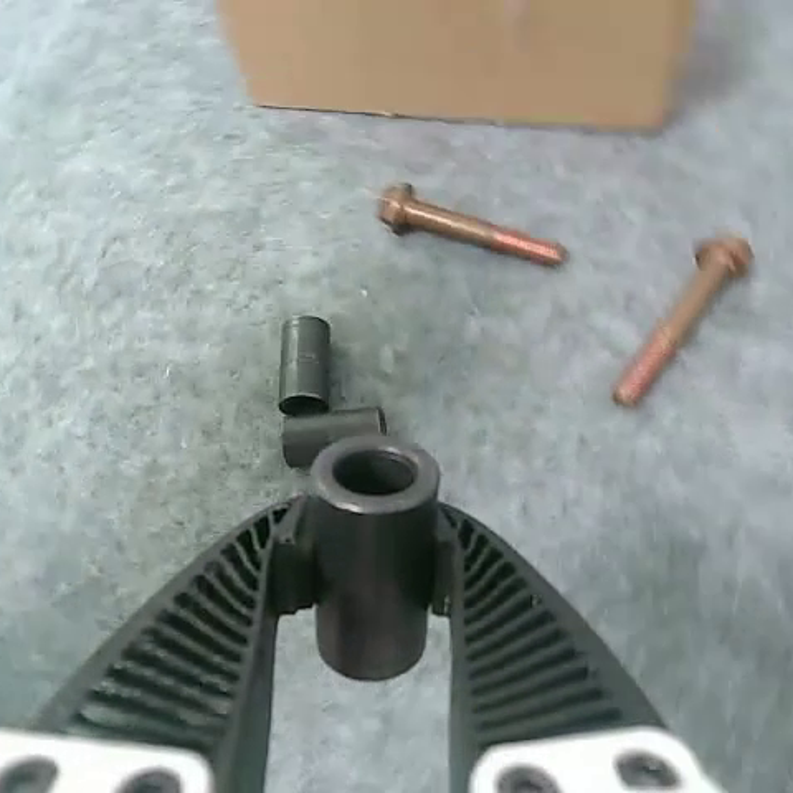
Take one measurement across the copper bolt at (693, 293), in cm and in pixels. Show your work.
Physical size ≈ 7.2 cm
Endpoints: (615, 388), (740, 238)
Size in the image = √((740 - 615)² + (388 - 238)²) = 195 px
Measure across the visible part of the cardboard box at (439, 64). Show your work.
Physical size ≈ 18.7 cm
Endpoints: (240, 64), (681, 64)
Size in the image = 681 - 240 = 441 px
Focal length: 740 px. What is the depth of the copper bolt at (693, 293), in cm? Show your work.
Depth = focal length × physical size / size in the image = 740 × 7.2 / 195 = 27.3 cm
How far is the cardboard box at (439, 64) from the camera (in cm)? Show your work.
Depth = focal length × physical size / size in the image = 740 × 18.7 / 441 = 31.4 cm
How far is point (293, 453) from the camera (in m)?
0.251
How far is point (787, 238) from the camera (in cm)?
28.4
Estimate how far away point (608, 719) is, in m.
0.083
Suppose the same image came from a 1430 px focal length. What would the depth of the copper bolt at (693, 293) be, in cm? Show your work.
Depth = focal length × physical size / size in the image = 1430 × 7.2 / 195 = 52.8 cm
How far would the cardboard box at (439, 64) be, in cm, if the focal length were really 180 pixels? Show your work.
Depth = focal length × physical size / size in the image = 180 × 18.7 / 441 = 7.6 cm
